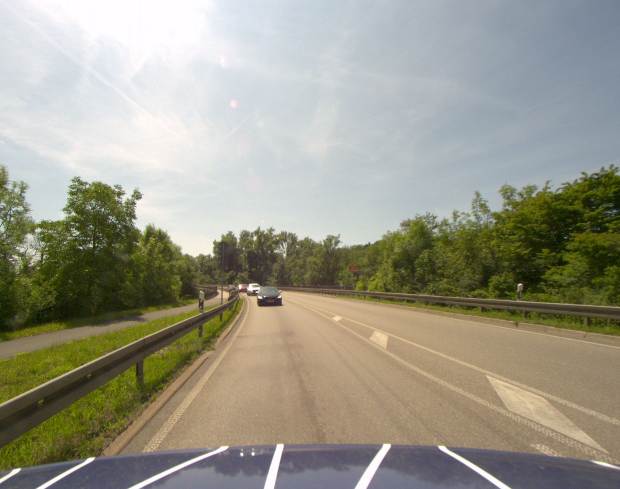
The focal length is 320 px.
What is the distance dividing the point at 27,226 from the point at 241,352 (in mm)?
11469

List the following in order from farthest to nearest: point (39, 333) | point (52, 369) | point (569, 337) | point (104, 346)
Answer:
point (39, 333) → point (569, 337) → point (104, 346) → point (52, 369)

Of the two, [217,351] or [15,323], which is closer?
[217,351]

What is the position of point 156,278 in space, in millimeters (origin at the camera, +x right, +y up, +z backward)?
(-10241, -2261, -19795)

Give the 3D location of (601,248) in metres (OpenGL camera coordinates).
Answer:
(9.78, -0.25, -11.82)

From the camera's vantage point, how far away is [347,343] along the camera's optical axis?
855cm

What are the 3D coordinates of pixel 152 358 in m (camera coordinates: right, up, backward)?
(-2.43, -1.74, -4.43)

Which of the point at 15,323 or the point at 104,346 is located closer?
the point at 104,346

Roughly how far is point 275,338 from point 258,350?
69.8 inches

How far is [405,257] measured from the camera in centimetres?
2338

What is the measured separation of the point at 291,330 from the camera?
36.2ft

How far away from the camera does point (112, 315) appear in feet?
46.9

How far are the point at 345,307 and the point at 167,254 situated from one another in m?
12.9

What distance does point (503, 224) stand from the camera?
19693 mm

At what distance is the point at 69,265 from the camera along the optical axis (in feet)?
49.6

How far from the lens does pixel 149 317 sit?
48.5 feet

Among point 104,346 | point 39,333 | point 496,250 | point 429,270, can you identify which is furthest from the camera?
point 429,270

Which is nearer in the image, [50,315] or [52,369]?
[52,369]

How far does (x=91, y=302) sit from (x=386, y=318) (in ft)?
46.3

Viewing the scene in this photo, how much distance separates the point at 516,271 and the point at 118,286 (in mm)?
20664

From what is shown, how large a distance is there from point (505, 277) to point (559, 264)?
2.03 metres

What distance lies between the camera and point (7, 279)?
35.4 ft

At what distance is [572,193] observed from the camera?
15.4 meters
